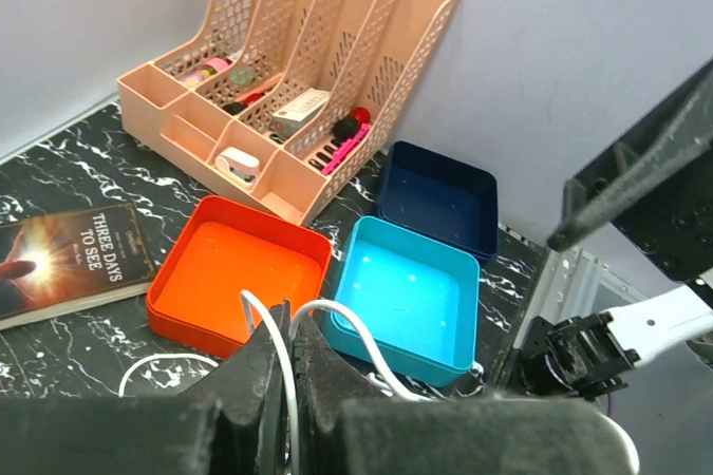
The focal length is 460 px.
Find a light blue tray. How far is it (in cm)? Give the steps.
Location: (408, 284)
Edges: (340, 279), (475, 326)
Span in the image = √((475 − 340)² + (326 − 279)²) = 143 px
Actual span ≈ 18.8 cm
Distance = focal length × actual span ÷ span in the image = 460 × 18.8 ÷ 143 = 60.5 cm
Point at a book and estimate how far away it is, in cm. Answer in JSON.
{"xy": [53, 264], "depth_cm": 54.6}
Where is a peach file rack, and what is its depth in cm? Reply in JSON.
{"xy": [331, 52], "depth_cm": 77.6}
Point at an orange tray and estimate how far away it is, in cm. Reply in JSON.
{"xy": [240, 250], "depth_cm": 62.7}
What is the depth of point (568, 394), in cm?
55.1
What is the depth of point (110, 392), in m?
0.493
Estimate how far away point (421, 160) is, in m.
0.770
